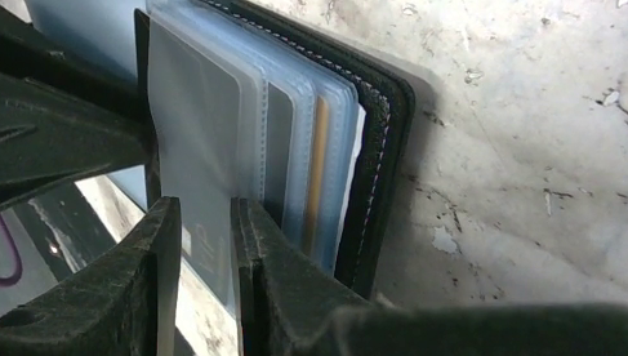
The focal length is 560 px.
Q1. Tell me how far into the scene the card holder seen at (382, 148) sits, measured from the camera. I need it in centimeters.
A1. 11.8 cm

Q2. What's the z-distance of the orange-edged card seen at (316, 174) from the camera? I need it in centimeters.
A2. 13.1 cm

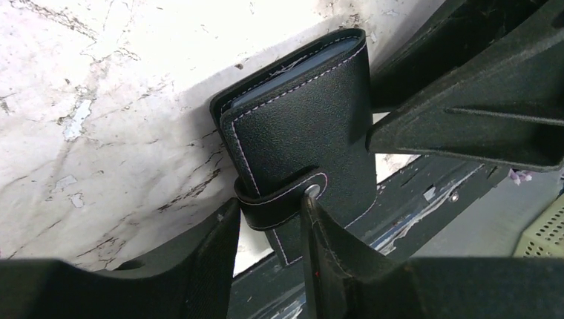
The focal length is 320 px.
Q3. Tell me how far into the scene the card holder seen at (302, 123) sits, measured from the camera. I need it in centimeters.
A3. 13.3 cm

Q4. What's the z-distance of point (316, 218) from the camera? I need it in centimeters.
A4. 11.2 cm

